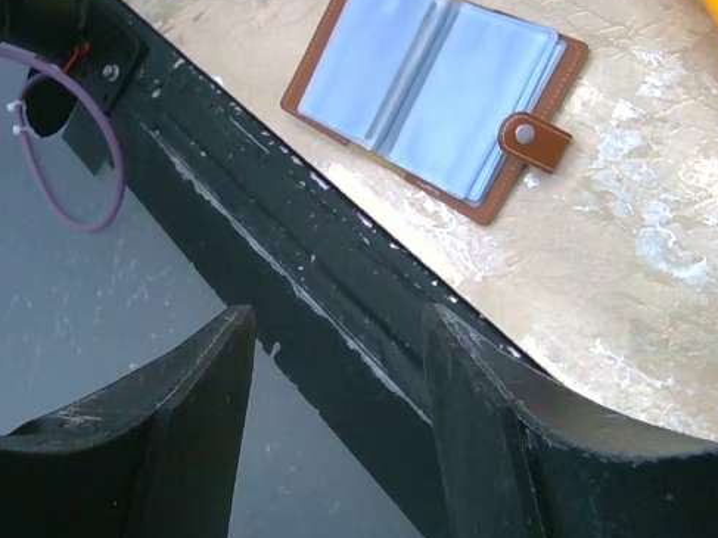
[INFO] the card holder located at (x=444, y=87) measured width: 9.8 cm
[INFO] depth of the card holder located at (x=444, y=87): 31.5 cm
